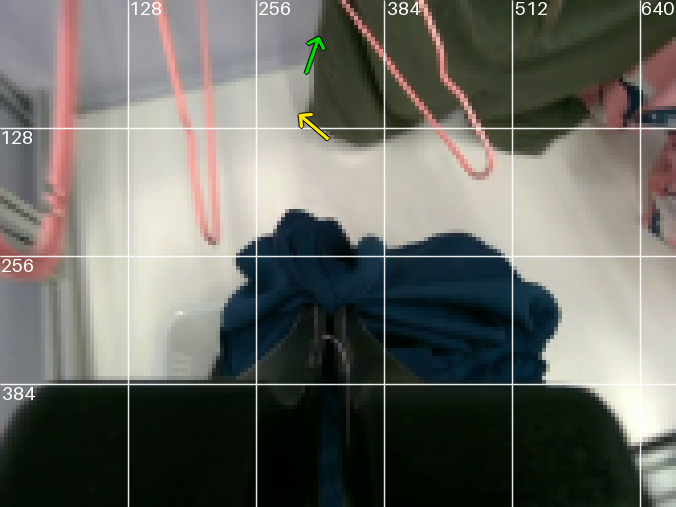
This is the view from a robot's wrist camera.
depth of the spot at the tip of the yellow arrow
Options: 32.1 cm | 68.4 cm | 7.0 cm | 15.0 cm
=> 68.4 cm
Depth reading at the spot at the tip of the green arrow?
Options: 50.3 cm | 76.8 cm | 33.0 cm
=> 50.3 cm
